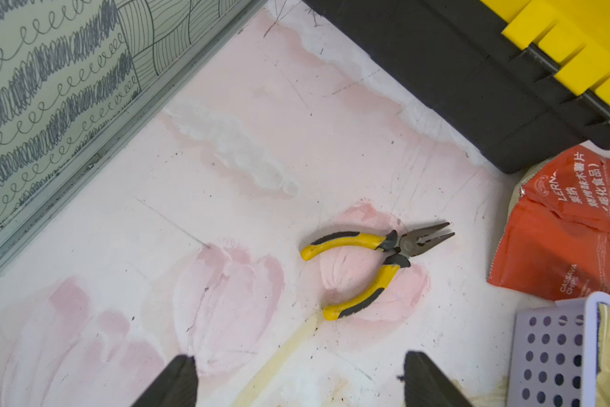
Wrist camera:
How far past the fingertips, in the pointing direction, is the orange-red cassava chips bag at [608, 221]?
About 0.248 m, forward only.
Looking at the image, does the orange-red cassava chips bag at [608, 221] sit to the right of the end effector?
yes
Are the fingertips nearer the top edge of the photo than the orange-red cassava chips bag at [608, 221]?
No.
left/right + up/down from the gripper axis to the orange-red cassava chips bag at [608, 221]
It's 0.357 m right and 0.106 m down.
